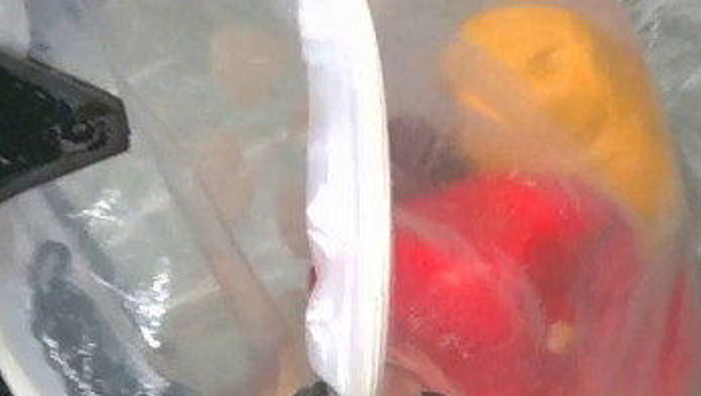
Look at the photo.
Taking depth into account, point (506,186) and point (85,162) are 10.4 centimeters apart.
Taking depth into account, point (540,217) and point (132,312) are 10.4 centimeters apart.
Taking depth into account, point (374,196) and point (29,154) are 10.3 centimeters apart.
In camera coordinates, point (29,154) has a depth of 21.1 centimeters.
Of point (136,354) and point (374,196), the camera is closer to point (374,196).
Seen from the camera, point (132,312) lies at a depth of 21.4 centimeters.
